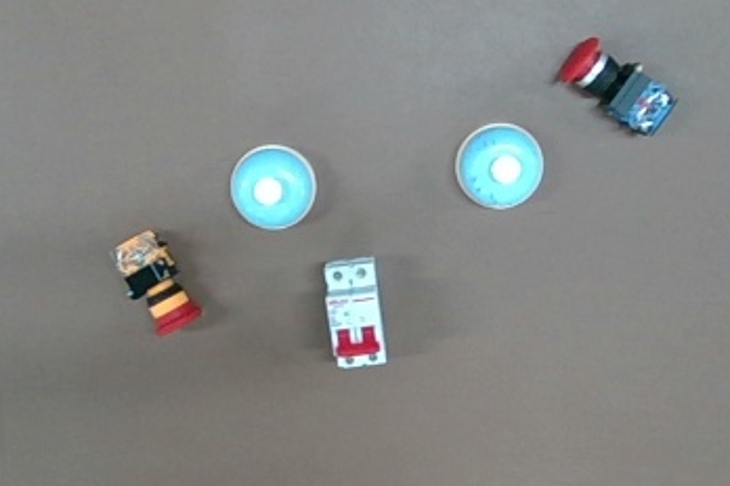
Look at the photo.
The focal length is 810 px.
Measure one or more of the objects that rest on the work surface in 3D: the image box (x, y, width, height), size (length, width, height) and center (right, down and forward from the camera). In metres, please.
- light blue round cup: [455, 124, 88, 85]; [0.060, 0.057, 0.037]; [0.099, -0.056, 0.598] m
- light blue round cup: [231, 145, 86, 85]; [0.058, 0.057, 0.038]; [-0.067, -0.041, 0.604] m
- orange black toy figure: [113, 230, 88, 105]; [0.076, 0.038, 0.032]; [-0.157, 0.029, 0.621] m

